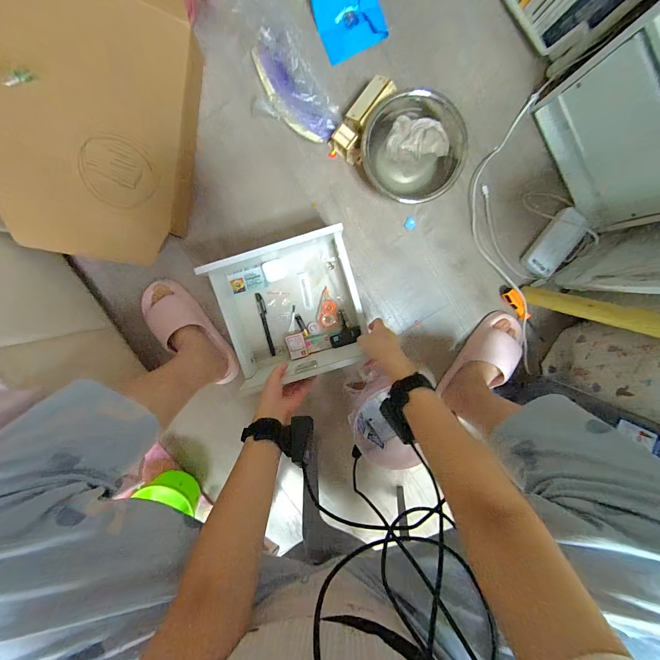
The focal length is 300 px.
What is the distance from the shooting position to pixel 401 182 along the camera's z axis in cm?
64.5

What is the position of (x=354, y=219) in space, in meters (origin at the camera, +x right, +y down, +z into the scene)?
(0.054, -0.242, 0.658)

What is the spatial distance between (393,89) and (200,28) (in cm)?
40.4

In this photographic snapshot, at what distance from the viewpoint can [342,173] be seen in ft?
2.116

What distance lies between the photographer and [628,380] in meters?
0.544

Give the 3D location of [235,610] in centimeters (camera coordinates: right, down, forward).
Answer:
(-9.0, 26.9, 28.8)

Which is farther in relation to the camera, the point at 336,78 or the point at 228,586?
the point at 336,78

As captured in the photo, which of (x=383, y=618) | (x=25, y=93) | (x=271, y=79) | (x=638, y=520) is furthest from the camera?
(x=271, y=79)

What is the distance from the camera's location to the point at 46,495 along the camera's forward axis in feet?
0.924

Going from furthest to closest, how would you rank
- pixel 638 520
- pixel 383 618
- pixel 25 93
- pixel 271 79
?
pixel 271 79, pixel 25 93, pixel 383 618, pixel 638 520

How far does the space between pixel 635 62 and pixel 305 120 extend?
532 millimetres

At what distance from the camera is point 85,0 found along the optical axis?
1.495ft

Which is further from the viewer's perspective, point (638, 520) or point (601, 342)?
point (601, 342)

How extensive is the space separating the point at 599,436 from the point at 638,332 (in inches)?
12.65

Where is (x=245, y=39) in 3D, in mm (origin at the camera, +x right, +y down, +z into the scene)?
(-168, -577, 596)

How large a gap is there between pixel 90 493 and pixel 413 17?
930mm

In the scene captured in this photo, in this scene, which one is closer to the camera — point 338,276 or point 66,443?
point 66,443

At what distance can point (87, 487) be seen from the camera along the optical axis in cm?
31.5

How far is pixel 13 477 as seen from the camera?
10.99 inches

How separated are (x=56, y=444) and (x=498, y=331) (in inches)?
29.74

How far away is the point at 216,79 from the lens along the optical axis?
61.1 centimetres

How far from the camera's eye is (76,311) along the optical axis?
0.580 metres

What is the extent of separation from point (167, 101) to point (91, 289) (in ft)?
1.293
